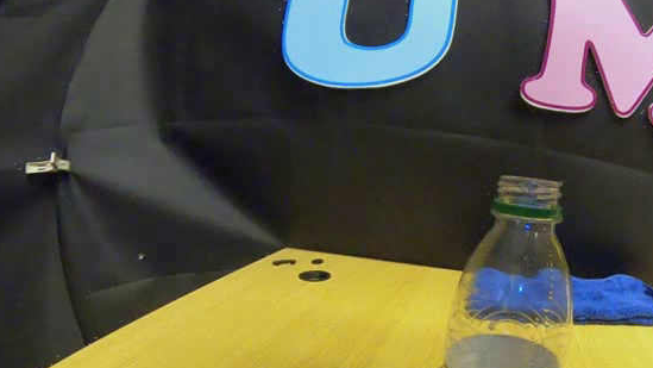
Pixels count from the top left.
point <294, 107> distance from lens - 62.2 cm.
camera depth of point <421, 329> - 38.7 cm.
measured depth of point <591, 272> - 48.3 cm.
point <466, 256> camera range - 56.4 cm.
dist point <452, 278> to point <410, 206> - 14.4 cm.
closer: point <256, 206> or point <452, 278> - Point <452, 278>.
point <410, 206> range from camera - 58.6 cm.
